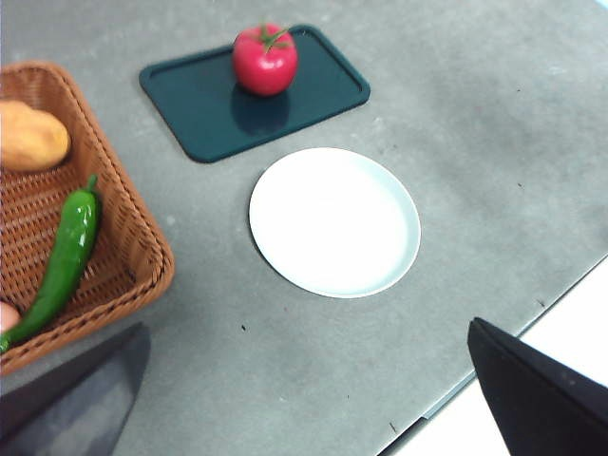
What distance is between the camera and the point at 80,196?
391 mm

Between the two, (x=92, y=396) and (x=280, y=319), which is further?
(x=280, y=319)

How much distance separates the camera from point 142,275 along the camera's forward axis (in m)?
0.374

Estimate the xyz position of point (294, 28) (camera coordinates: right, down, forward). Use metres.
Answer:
(-0.025, -0.291, 0.628)

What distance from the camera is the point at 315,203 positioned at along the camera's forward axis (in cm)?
48.2

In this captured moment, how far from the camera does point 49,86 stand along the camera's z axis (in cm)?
44.1

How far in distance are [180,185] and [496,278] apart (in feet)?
1.185

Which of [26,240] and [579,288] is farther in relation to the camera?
[579,288]

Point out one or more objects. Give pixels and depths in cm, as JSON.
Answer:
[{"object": "tray", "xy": [199, 100], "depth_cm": 52.7}, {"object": "tomato", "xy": [265, 58], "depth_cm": 49.8}, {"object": "plate", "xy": [335, 221], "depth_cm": 47.5}, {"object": "green pepper", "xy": [62, 260], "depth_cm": 36.6}]

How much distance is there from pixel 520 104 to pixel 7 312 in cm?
66.9

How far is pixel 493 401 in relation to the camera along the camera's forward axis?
0.108m

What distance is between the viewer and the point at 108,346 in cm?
10.5

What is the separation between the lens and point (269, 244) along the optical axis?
44.5 centimetres

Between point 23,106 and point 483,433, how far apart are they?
0.518 m

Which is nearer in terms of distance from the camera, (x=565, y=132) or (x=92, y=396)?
(x=92, y=396)

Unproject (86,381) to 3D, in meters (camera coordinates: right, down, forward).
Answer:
(-0.048, 0.033, 0.093)

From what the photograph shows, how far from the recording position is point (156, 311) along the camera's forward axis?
1.299ft

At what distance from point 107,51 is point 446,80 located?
1.524 ft
